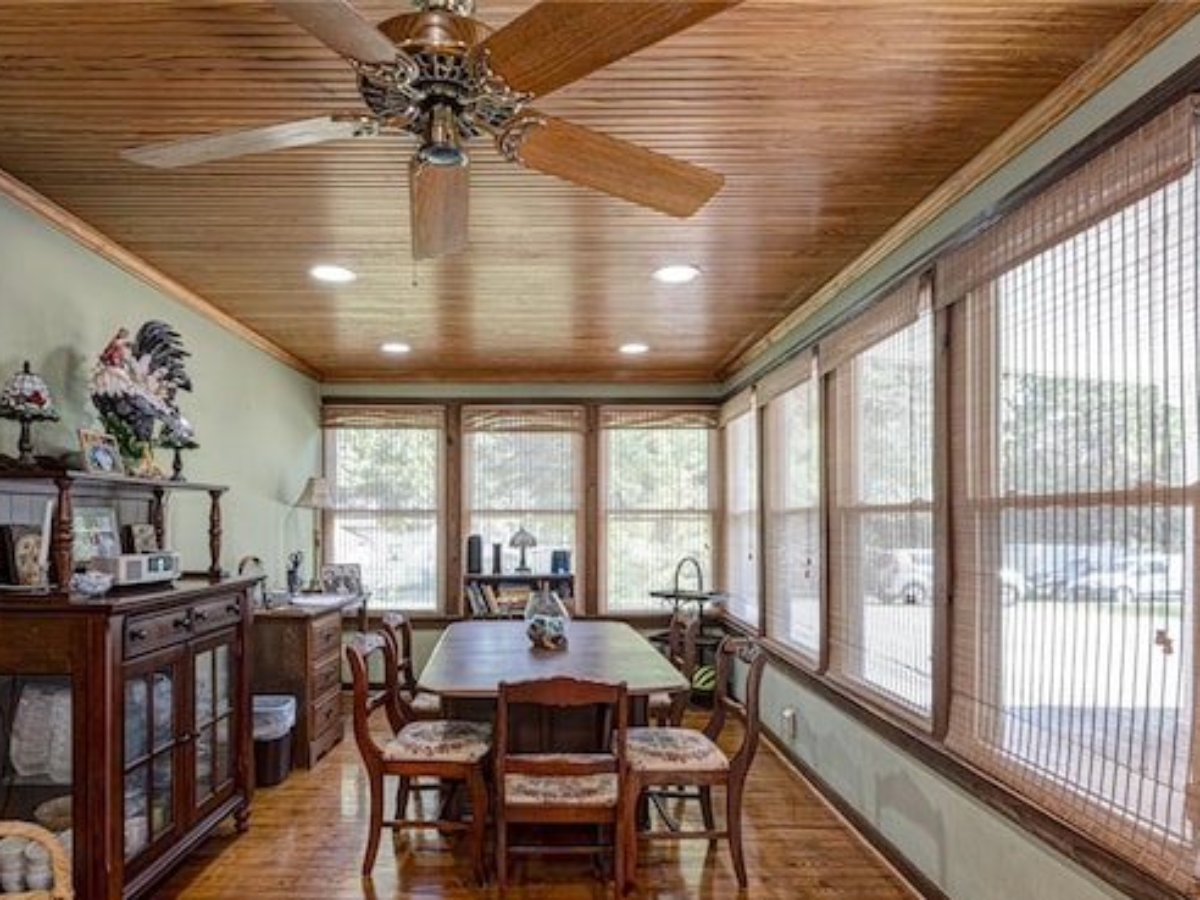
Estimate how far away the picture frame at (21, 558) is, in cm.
237.5
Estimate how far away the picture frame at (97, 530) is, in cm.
277.5
